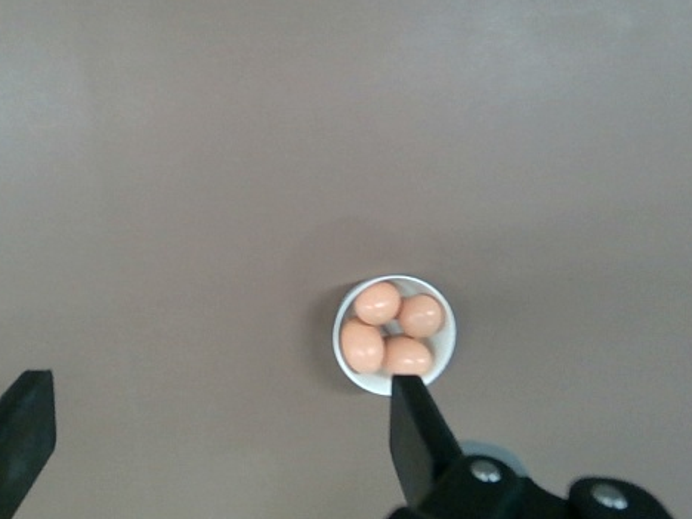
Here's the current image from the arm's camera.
Q1. Estimate how far from the lens the brown egg near (x=361, y=342) is. Answer in cm. Answer in a sentence.
A1. I'd say 54.6 centimeters.

Q2. teleop here, will the brown egg near (x=361, y=342) fit between the pads at 6 centimeters open? Reply YES or NO.
A2. YES

Q3. What's the z-distance of the bowl near (x=377, y=382) from the camera (cm)? Tell me briefly.
A3. About 55.0 centimeters.

